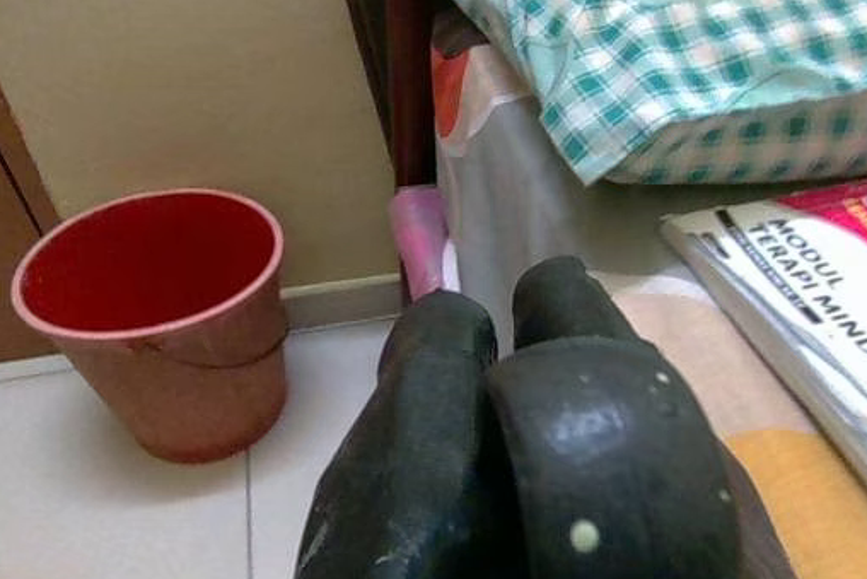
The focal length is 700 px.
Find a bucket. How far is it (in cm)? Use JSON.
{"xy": [202, 374], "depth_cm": 81.9}
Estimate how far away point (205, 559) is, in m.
0.842
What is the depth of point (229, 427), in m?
0.909
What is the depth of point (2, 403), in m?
1.001
